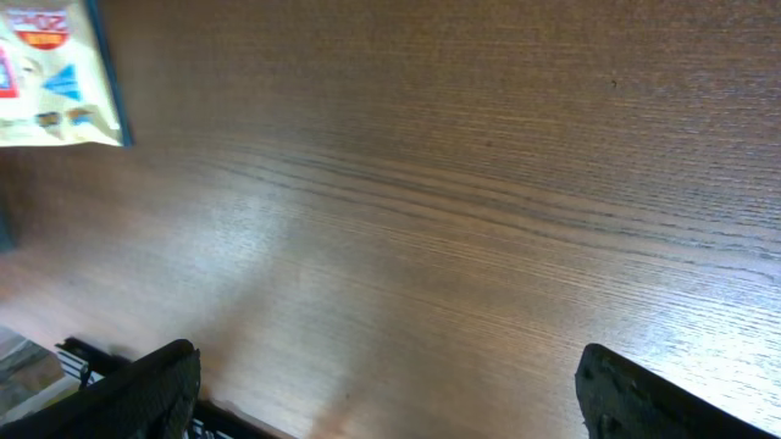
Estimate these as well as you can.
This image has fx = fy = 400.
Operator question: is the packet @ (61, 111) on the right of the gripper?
no
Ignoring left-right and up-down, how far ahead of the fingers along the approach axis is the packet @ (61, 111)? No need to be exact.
About 30 centimeters along the axis.
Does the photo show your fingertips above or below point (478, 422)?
The fingertips appear above point (478, 422) in the photo.
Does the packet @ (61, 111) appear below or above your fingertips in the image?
The packet @ (61, 111) appears above the fingertips in the image.
